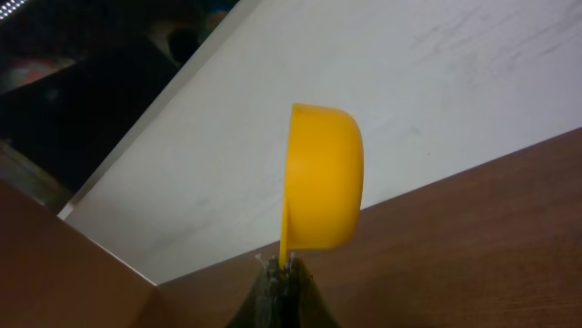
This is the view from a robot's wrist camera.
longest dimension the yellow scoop 50 millimeters
